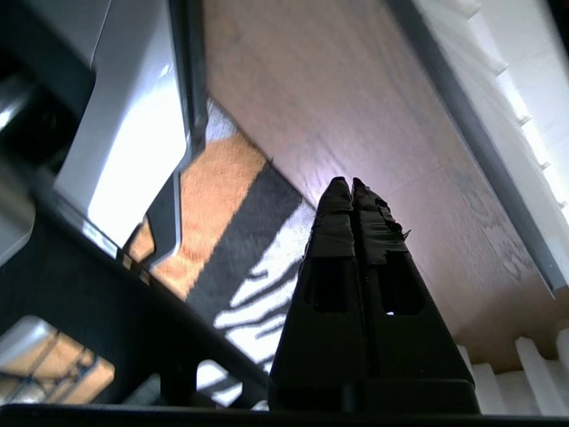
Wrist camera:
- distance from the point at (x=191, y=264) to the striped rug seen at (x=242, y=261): 0.099 m
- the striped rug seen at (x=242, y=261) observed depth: 0.714 m
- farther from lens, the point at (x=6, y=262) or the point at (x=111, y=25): The point at (x=111, y=25)
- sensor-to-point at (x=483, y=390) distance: 0.744 m
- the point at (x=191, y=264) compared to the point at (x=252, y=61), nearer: The point at (x=252, y=61)
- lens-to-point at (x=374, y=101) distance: 0.529 m
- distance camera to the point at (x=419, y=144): 0.554 m
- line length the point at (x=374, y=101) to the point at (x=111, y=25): 0.353 m
